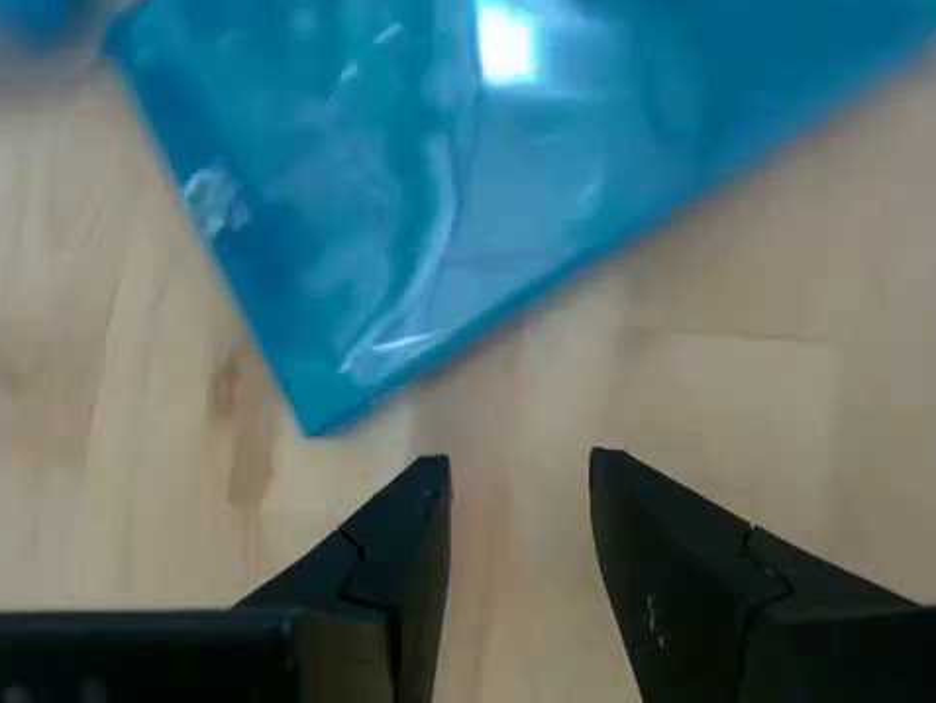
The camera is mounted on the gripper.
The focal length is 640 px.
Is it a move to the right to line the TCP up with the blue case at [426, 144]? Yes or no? No.
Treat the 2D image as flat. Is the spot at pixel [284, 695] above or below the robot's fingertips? Below.
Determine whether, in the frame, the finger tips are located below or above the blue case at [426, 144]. Below.
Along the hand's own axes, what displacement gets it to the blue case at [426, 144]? 1.8 cm left / 5.1 cm up / 7.8 cm forward.
